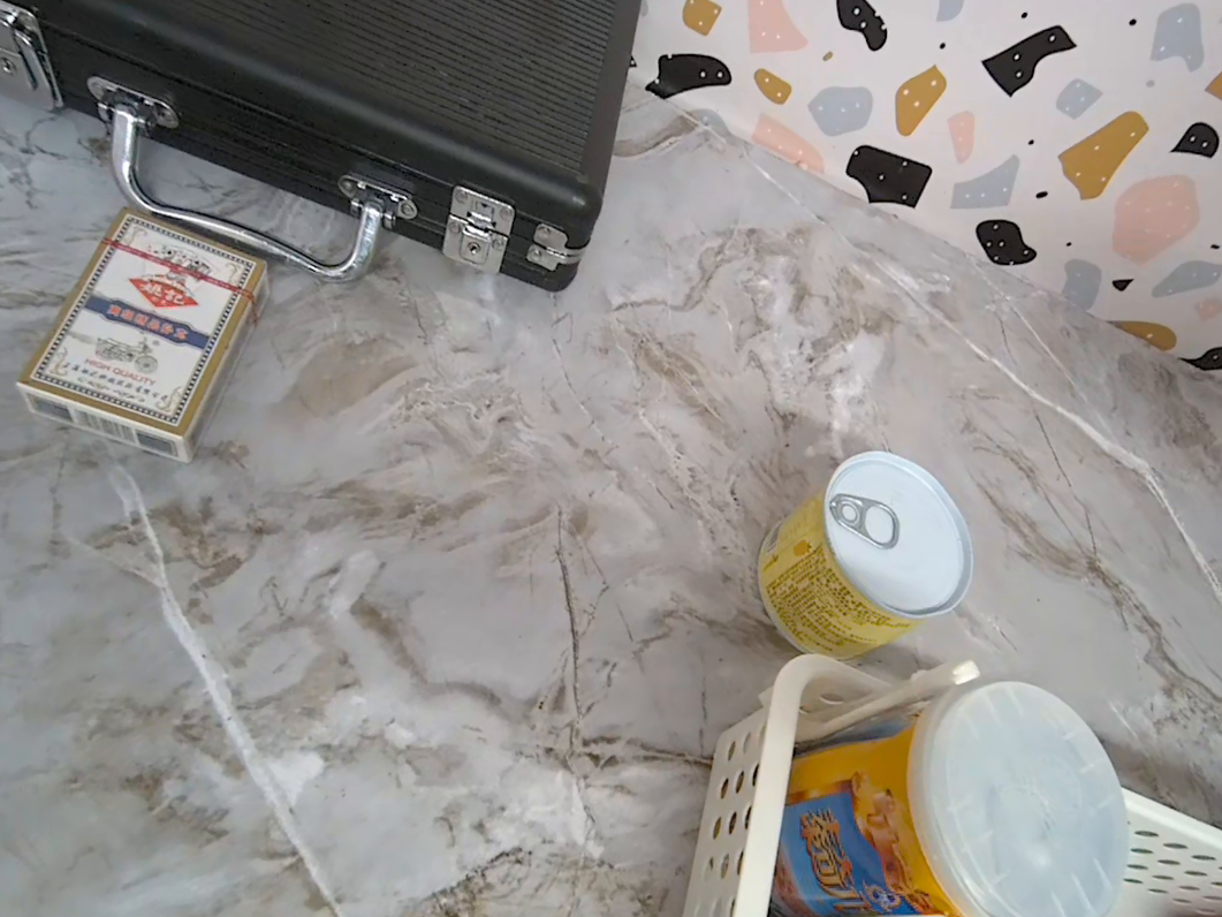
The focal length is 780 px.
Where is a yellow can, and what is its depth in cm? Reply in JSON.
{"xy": [866, 560], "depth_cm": 32.9}
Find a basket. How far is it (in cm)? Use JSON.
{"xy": [1197, 871], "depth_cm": 32.8}
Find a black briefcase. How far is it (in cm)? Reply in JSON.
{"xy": [344, 13], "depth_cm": 34.1}
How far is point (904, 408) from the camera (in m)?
0.46
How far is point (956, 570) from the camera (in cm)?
34.2
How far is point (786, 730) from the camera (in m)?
0.26
